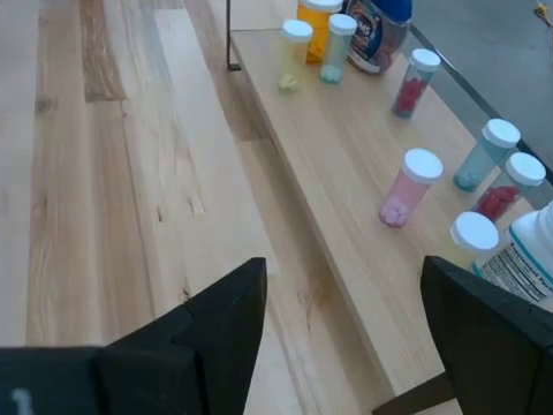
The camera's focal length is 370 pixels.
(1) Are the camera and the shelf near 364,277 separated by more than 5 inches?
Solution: yes
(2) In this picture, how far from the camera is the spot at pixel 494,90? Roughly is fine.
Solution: 210 centimeters
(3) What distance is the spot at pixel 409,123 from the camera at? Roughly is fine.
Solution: 36 centimeters
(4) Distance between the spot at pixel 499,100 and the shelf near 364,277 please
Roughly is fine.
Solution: 226 centimeters
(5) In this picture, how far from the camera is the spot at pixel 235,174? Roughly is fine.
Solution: 36 centimeters
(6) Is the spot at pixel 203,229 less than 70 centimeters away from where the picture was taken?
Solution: yes
